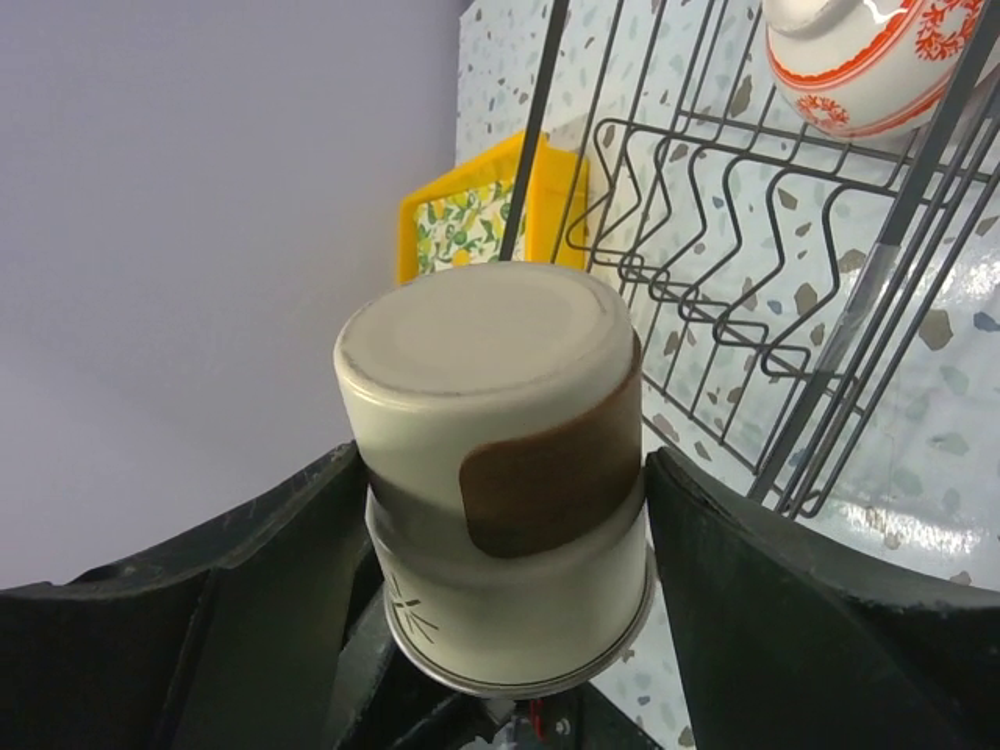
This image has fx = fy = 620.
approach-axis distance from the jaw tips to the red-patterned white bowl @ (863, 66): 17 centimetres
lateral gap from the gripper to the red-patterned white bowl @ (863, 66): Right 14 centimetres
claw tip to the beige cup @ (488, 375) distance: 4 centimetres
